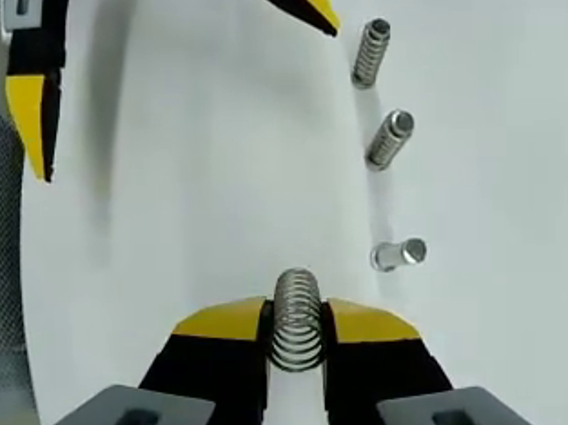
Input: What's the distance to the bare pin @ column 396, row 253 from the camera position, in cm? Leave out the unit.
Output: 17.7
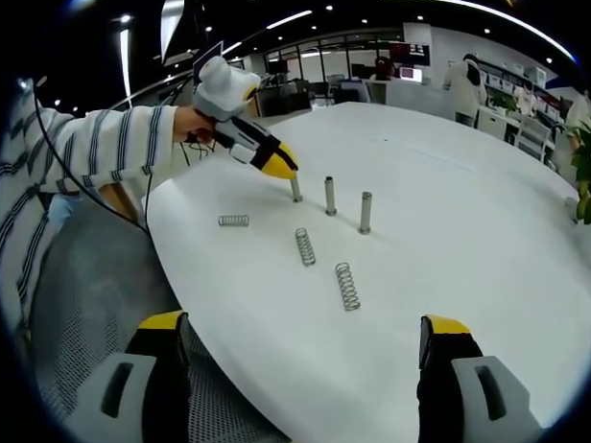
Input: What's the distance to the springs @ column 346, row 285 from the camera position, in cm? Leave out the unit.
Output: 20.1
